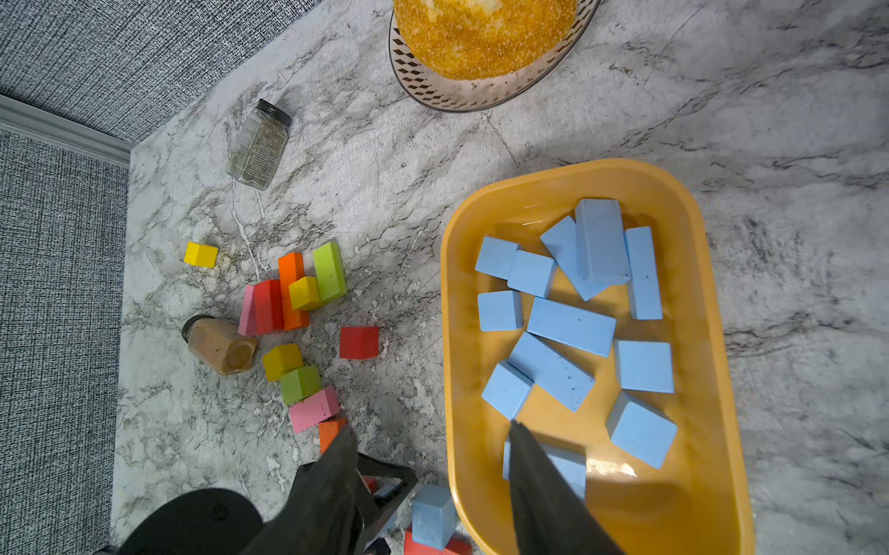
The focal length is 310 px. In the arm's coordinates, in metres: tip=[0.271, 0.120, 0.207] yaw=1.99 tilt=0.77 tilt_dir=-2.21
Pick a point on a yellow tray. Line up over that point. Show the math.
Yellow tray: pixel (569, 173)
Where the gripper would land: (527, 377)
Offset right in the image ~ 0.041 m
Offset up in the image ~ 0.134 m
Image right, in the arm's axes = (cos(yaw), sin(yaw)) = (cos(1.99), sin(1.99)) = (-0.407, 0.913)
Image up, in the arm's axes = (-sin(yaw), cos(yaw)) = (-0.913, -0.407)
Move = offset right * image right + offset up * image up = 0.041 * (-0.407, 0.913) + 0.134 * (-0.913, -0.407) = (-0.139, -0.017) m
Target = tip + move = (0.271, 0.120) + (-0.139, -0.017) = (0.132, 0.103) m
Length of the move = sqrt((-0.139)**2 + (-0.017)**2) = 0.140 m
Lined up before the move (within 0.02 m)? 0.140 >= 0.02, so no
